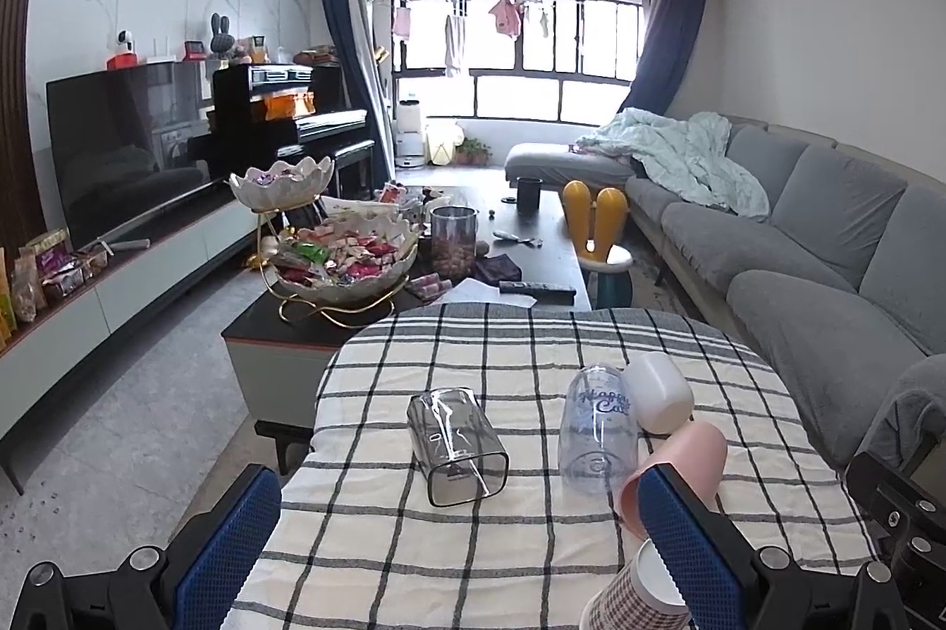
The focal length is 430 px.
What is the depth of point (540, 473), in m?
0.387
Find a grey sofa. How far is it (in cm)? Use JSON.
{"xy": [817, 261], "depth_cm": 120.6}
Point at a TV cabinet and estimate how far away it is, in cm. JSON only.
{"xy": [112, 282], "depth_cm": 118.8}
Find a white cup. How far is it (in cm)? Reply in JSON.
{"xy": [658, 392], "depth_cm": 40.5}
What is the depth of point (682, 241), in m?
1.480
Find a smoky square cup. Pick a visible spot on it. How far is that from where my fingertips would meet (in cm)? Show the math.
Where the fingertips would meet: at (457, 457), depth ≈ 13.1 cm
Smoky square cup: at (457, 445), depth ≈ 34.2 cm
Ahead = object depth - fingertip depth = 34.2 - 13.1 = 21.1 cm
Right of the fingertips ≈ 0.0 cm
Down from the fingertips ≈ 4.6 cm
Total distance = sqrt(ahead^2 + right^2 + down^2) = sqrt(21.1^2 + 0.0^2 + 4.6^2) = 21.6 cm
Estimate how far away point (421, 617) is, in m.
0.267
